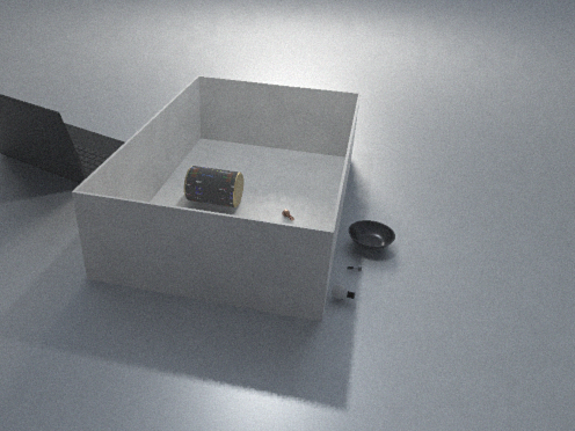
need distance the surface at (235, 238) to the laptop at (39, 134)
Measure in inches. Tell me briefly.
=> Looks like 22.6 inches.
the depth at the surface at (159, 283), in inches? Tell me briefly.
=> Looks like 33.4 inches.
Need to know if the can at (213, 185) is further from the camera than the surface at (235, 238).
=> yes
